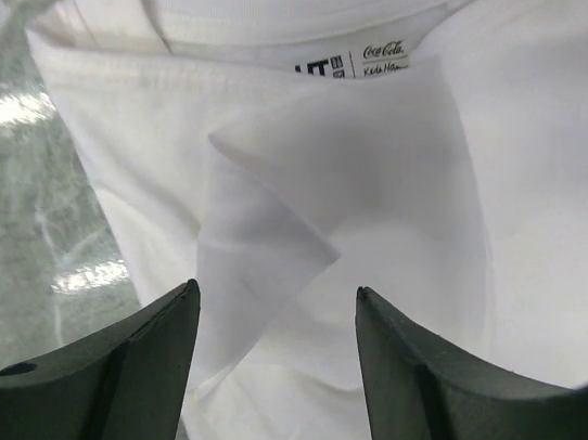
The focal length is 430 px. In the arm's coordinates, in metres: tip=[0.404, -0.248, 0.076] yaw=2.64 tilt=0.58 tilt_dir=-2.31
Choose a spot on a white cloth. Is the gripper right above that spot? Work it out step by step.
White cloth: at (448, 182)
Where the gripper would land: (264, 242)
Gap right in the picture ≈ 0.090 m
Gap up in the picture ≈ 0.028 m
Picture right, in the arm's axes = (cos(yaw), sin(yaw)) = (cos(2.64), sin(2.64)) = (-0.877, 0.481)
Picture up, in the arm's axes = (-sin(yaw), cos(yaw)) = (-0.481, -0.877)
Move = gap right · picture right + gap up · picture up = 0.090 · (-0.877, 0.481) + 0.028 · (-0.481, -0.877) = (-0.092, 0.019) m
Target = tip + move = (0.404, -0.248) + (-0.092, 0.019) = (0.312, -0.229) m
Distance to move = √((-0.092)² + 0.019²) = 0.094 m
Lined up (within 0.02 m)? 0.094 ≥ 0.02, so no
